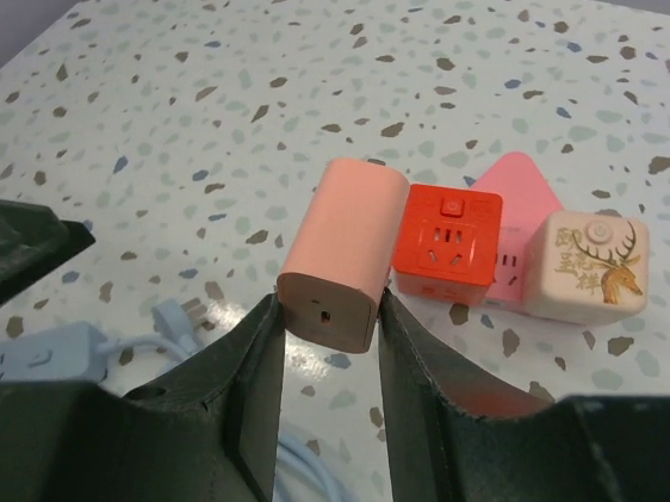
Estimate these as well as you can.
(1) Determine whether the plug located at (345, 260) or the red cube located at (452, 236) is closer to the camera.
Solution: plug
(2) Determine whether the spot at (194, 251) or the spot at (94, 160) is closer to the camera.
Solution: spot at (194, 251)
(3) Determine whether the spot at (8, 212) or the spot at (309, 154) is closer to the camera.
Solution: spot at (8, 212)
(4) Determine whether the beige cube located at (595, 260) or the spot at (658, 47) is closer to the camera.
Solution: beige cube located at (595, 260)
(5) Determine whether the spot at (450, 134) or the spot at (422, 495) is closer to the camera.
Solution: spot at (422, 495)
